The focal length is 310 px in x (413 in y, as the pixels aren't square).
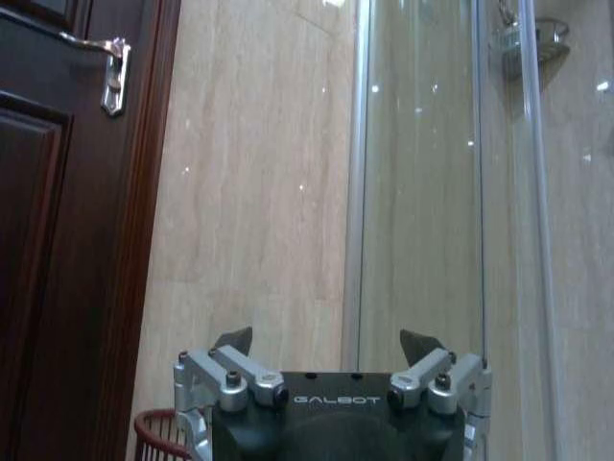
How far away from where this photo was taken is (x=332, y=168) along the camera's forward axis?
0.889 metres

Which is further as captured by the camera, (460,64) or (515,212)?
(460,64)

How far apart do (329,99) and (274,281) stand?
43.0cm

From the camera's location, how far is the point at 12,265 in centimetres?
62.4

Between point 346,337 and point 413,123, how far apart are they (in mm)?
442

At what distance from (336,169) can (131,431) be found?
2.185ft

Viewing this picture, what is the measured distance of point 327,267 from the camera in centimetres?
84.8

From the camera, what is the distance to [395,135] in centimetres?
81.8

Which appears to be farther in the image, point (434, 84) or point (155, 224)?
point (434, 84)

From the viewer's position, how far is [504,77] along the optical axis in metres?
0.594

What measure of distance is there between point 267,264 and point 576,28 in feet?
4.603

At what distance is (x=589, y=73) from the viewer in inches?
46.14

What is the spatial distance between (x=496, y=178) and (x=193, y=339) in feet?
2.153

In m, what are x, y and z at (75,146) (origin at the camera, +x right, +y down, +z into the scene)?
(-0.530, -0.144, 0.690)

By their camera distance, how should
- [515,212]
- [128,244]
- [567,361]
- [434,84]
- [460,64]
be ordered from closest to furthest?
[515,212], [128,244], [460,64], [434,84], [567,361]

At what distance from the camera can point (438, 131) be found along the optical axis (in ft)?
2.284

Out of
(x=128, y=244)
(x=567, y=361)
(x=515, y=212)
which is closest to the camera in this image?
(x=515, y=212)

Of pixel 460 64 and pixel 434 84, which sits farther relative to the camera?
pixel 434 84

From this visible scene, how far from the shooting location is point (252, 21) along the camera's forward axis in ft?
2.687

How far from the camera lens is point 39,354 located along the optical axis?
0.629 m

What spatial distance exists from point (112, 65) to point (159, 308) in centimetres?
44.6

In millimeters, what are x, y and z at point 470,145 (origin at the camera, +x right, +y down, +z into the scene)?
(313, -130, 620)

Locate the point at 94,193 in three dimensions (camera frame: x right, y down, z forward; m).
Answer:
(-0.492, -0.066, 0.697)
